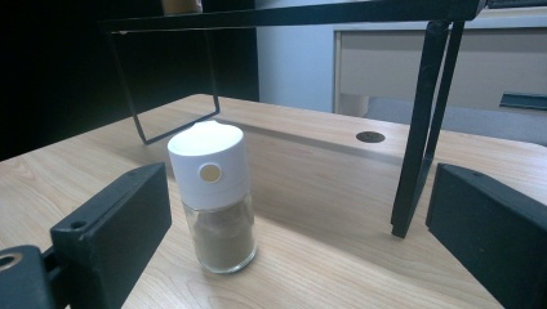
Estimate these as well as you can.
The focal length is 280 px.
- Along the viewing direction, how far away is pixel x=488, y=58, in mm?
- Approximately 1393 mm
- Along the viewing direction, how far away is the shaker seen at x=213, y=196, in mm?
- Approximately 281 mm
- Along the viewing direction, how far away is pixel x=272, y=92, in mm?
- Approximately 2182 mm
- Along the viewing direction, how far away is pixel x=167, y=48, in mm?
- Approximately 1328 mm
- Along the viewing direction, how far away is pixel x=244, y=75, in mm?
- Approximately 1949 mm
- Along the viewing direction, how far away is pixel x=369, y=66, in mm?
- Approximately 1695 mm
